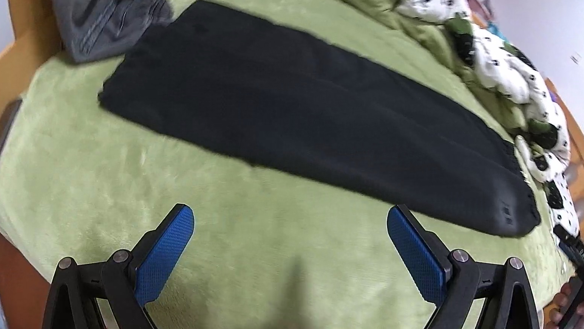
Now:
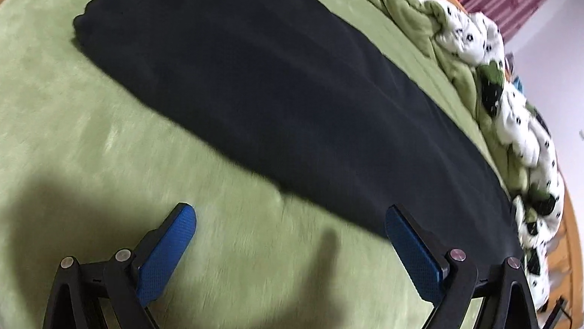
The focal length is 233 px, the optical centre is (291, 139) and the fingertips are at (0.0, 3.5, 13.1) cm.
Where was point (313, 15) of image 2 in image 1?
[263, 36]
